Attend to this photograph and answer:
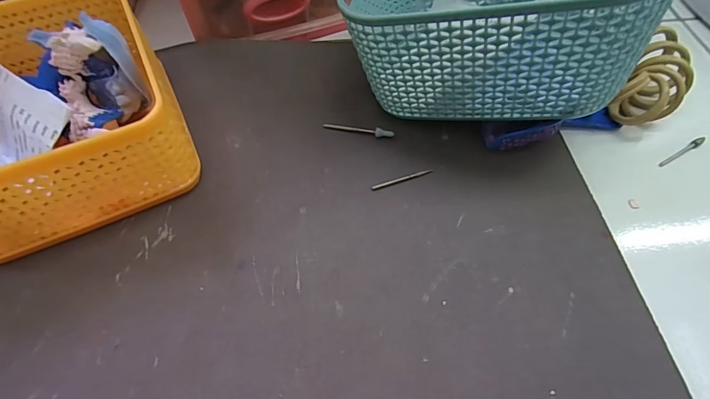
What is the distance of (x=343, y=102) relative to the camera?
27.2cm

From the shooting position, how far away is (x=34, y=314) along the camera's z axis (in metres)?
0.194

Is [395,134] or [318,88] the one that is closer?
[395,134]

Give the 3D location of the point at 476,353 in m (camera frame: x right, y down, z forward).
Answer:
(0.062, 0.078, 0.187)

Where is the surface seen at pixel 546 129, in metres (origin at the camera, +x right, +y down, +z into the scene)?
(0.122, -0.045, 0.234)

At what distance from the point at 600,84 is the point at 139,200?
0.856 feet

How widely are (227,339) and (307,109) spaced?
0.161m

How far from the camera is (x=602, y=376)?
0.182 m

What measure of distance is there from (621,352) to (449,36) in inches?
7.19

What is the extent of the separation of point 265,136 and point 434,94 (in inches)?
4.57

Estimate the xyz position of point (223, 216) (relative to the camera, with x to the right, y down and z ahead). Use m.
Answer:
(-0.079, 0.010, 0.224)

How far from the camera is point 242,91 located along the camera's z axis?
0.274 m

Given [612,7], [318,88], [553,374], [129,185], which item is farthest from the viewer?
[318,88]

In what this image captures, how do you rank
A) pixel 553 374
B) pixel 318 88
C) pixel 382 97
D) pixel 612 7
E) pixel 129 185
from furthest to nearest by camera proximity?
pixel 318 88, pixel 382 97, pixel 129 185, pixel 553 374, pixel 612 7

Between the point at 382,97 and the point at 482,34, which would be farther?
the point at 382,97

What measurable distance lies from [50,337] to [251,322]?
99mm

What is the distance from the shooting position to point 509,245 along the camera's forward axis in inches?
8.47

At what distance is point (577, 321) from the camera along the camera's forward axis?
195 millimetres

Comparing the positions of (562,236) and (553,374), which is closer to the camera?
(553,374)

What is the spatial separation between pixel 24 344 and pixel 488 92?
0.275m

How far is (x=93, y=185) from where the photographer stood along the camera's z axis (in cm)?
19.2

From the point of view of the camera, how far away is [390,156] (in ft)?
0.807

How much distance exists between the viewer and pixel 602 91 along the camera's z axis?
0.642 ft
